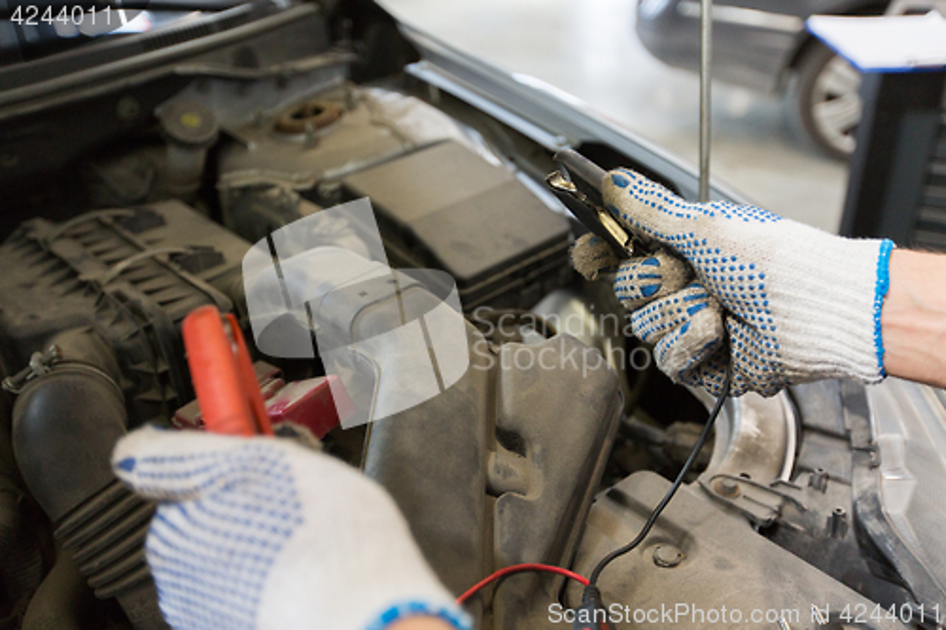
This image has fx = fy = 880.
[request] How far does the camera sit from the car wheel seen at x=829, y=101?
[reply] Depth: 4.24 meters.
